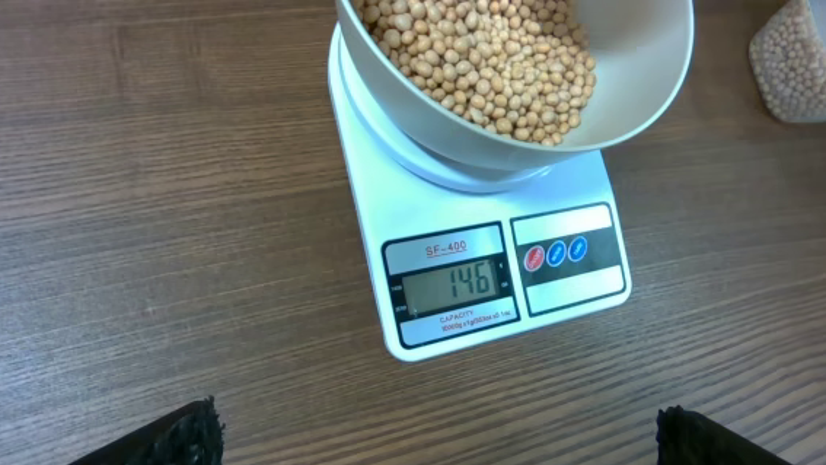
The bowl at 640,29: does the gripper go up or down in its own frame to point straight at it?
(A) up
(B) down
(A) up

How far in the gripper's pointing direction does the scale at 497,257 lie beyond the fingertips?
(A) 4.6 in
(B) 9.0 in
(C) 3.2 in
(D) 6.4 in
(D) 6.4 in

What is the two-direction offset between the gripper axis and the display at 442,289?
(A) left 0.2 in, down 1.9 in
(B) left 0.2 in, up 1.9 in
(A) left 0.2 in, down 1.9 in

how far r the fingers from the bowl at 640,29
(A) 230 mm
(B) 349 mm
(A) 230 mm

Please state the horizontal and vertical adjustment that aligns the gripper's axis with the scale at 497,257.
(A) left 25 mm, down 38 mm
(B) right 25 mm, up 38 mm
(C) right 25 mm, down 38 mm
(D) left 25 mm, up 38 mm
(C) right 25 mm, down 38 mm

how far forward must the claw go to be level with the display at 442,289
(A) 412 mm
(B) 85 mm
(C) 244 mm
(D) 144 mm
(D) 144 mm

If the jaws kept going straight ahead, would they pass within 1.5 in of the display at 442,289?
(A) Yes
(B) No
(B) No

